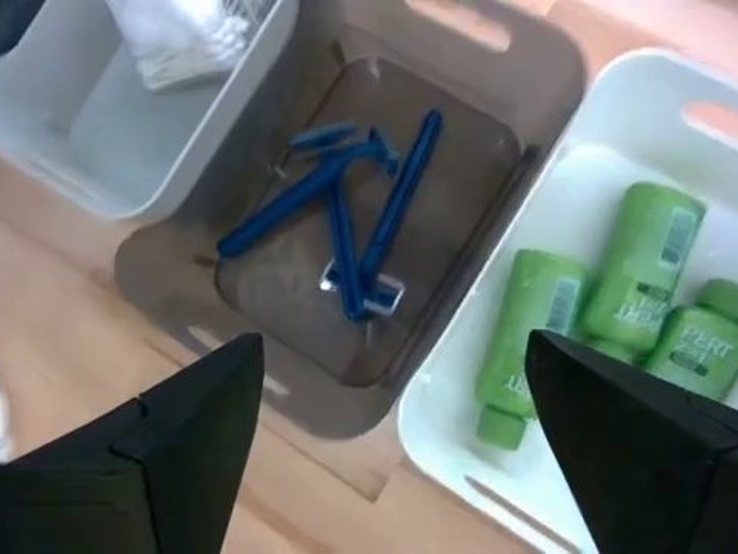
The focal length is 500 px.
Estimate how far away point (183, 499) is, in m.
0.070
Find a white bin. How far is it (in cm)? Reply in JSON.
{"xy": [51, 102], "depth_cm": 30.1}
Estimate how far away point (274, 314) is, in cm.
28.9
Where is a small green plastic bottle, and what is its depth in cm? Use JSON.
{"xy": [654, 237], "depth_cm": 23.9}
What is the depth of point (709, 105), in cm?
21.3
